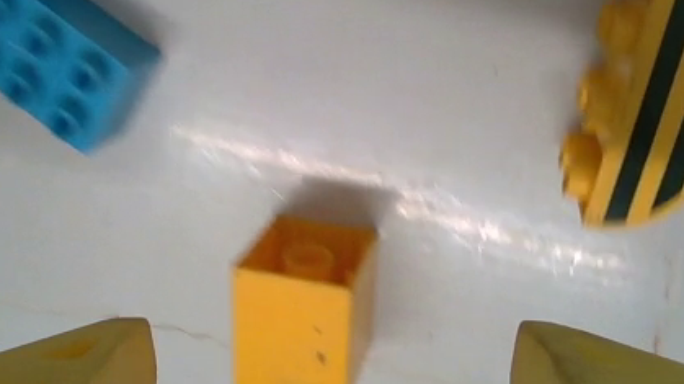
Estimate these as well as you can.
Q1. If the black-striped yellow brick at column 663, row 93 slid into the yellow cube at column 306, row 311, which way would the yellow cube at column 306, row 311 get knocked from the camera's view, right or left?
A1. left

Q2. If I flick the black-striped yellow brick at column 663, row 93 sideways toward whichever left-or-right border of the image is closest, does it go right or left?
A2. right

